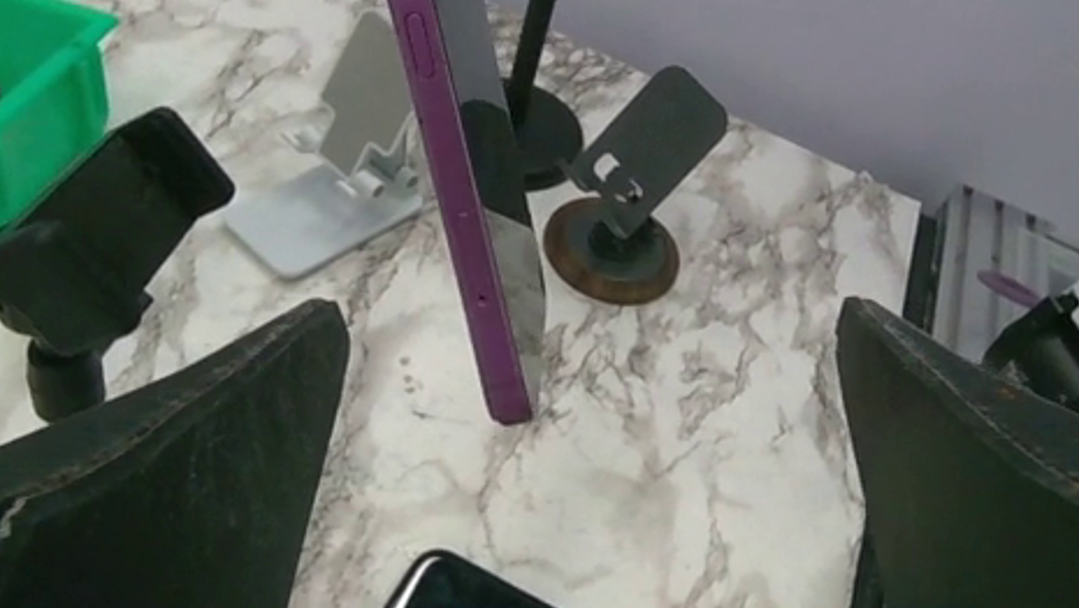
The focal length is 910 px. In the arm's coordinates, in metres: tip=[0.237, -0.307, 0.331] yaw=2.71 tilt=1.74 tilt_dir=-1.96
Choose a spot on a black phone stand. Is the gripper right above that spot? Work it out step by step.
Black phone stand: at (63, 274)
Going straight down, the gripper lands: below the image
Offset right in the image ~ -0.117 m
Offset up in the image ~ 0.058 m
Image right, in the arm's axes = (cos(yaw), sin(yaw)) = (cos(2.71), sin(2.71)) = (-0.908, 0.418)
Image up, in the arm's axes = (-sin(yaw), cos(yaw)) = (-0.418, -0.908)
Move = offset right * image right + offset up * image up = -0.117 * (-0.908, 0.418) + 0.058 * (-0.418, -0.908) = (0.082, -0.102) m
Target = tip + move = (0.237, -0.307) + (0.082, -0.102) = (0.319, -0.409) m
Length of the move = sqrt(0.082**2 + (-0.102)**2) = 0.131 m
Lined up (within 0.02 m)? 0.131 >= 0.02, so no
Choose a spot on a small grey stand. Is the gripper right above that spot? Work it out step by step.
Small grey stand: at (302, 223)
Going straight down, the gripper lands: below the image
Offset right in the image ~ -0.118 m
Offset up in the image ~ 0.314 m
Image right, in the arm's axes = (cos(yaw), sin(yaw)) = (cos(2.71), sin(2.71)) = (-0.908, 0.418)
Image up, in the arm's axes = (-sin(yaw), cos(yaw)) = (-0.418, -0.908)
Move = offset right * image right + offset up * image up = -0.118 * (-0.908, 0.418) + 0.314 * (-0.418, -0.908) = (-0.024, -0.334) m
Target = tip + move = (0.237, -0.307) + (-0.024, -0.334) = (0.213, -0.641) m
Length of the move = sqrt((-0.024)**2 + (-0.334)**2) = 0.335 m
Lined up (within 0.02 m)? 0.335 >= 0.02, so no
